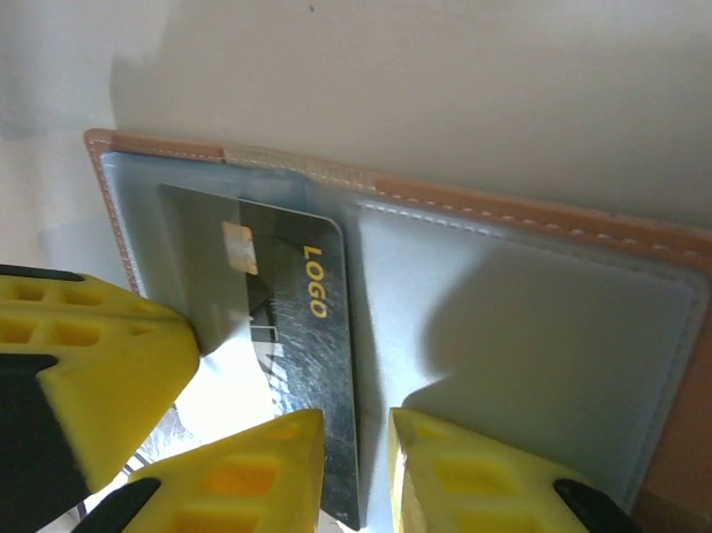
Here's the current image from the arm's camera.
Please tell me the depth of point (292, 109) as seen from the camera. In mm, please. Answer: Approx. 85 millimetres
Range to point (218, 180)? In mm, please. Answer: Approx. 96 millimetres
Could you estimate how far point (373, 349) is from the camera? In mm, please. Answer: Approx. 90 millimetres
